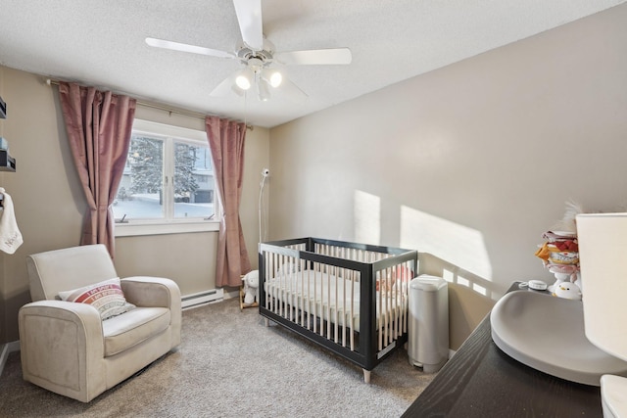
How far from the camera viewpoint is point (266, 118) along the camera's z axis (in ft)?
11.6

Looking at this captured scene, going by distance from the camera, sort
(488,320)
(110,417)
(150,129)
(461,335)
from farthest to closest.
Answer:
1. (150,129)
2. (461,335)
3. (110,417)
4. (488,320)

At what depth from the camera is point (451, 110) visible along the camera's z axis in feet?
7.05

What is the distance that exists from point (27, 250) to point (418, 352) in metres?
3.31

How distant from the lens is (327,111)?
123 inches

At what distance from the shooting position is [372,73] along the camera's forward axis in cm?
230

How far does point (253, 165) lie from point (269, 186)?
0.38 metres

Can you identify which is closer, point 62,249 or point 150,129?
point 62,249

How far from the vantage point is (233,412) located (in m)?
1.62

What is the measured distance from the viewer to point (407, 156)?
2.43 meters

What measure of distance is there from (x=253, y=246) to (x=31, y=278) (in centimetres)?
224

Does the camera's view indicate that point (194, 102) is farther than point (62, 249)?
Yes

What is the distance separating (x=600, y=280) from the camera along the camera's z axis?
16.2 inches

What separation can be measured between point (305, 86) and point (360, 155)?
2.79 ft

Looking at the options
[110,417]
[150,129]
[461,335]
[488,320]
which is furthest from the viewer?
[150,129]

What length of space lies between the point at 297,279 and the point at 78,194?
7.24 feet

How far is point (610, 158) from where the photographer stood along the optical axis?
1.53 metres

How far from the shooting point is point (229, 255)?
3.43 m

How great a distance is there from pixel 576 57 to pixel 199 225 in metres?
3.61

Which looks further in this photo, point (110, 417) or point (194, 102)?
point (194, 102)

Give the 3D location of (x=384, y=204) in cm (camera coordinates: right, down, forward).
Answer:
(68, -5, 260)

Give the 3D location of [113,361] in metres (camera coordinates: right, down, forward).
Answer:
(-1.29, 0.98, 1.75)

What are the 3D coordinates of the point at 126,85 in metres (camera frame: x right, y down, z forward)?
(-1.76, -1.16, 2.56)
